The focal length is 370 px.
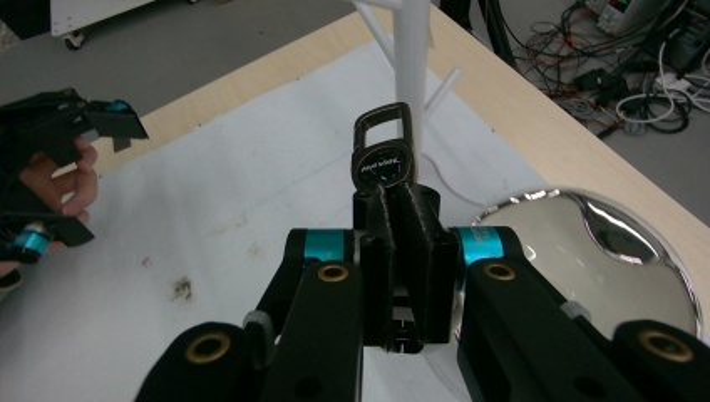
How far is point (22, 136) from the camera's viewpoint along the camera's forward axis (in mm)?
253

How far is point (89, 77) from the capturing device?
152.1 centimetres

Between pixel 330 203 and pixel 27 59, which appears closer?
pixel 330 203

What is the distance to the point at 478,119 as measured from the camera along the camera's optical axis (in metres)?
0.379

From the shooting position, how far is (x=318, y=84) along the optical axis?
1.418 feet

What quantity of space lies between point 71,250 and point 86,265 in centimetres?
2.9

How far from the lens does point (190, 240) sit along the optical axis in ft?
1.158

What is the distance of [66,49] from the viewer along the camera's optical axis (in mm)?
1635

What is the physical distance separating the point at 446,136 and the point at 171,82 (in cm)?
140.5

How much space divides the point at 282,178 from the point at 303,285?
1.036 ft

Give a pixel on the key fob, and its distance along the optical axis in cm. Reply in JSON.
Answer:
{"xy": [384, 154], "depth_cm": 13.4}

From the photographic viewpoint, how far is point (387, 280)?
0.271ft

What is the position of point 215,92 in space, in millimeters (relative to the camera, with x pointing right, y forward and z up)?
(-181, 472, 140)

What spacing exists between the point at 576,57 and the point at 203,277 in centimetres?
140.7

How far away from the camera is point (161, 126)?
17.91 inches

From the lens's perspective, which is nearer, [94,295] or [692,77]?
[94,295]

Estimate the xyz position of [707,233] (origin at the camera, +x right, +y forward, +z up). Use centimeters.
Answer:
(30.6, 31.4, -2.9)

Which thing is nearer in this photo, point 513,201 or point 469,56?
point 513,201
